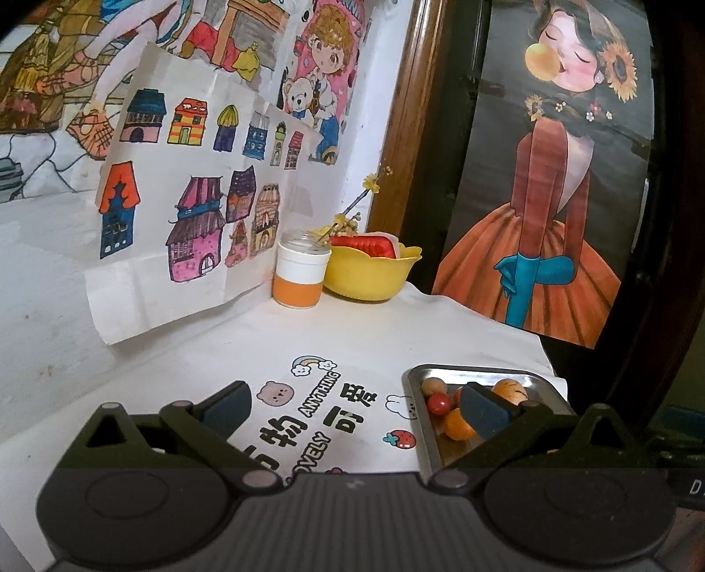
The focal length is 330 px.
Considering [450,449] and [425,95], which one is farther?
[425,95]

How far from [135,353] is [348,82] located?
575 mm

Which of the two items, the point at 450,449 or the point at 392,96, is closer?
the point at 450,449

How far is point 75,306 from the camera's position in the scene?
19.2cm

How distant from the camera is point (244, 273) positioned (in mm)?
414

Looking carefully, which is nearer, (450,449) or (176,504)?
(176,504)

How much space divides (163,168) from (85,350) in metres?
0.18

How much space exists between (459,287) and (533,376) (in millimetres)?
555

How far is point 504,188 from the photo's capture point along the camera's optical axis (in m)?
0.79

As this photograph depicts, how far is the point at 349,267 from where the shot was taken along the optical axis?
52.7 cm

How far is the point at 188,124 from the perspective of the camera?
0.783ft

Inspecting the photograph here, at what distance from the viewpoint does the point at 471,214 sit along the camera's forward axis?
33.07 inches

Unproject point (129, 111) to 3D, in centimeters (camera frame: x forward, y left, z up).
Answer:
(17.8, 17.9, 15.4)

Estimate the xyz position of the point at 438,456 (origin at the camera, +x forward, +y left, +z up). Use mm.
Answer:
(246, -69, -126)

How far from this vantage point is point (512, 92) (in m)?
0.69

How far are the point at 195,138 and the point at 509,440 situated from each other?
326 millimetres

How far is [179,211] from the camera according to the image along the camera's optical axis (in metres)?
0.27

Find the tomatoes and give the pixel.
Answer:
(456, 425)
